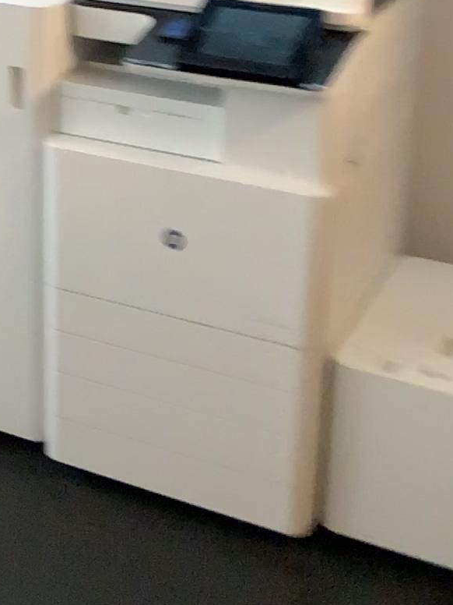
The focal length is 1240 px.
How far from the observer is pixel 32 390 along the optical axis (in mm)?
2681

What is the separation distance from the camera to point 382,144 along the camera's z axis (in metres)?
2.25

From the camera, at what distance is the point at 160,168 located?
7.44 ft

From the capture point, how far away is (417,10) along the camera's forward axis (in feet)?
7.71

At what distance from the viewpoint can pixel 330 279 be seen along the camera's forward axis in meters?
2.22

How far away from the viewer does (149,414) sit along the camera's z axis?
253cm

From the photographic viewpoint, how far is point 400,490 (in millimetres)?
2402
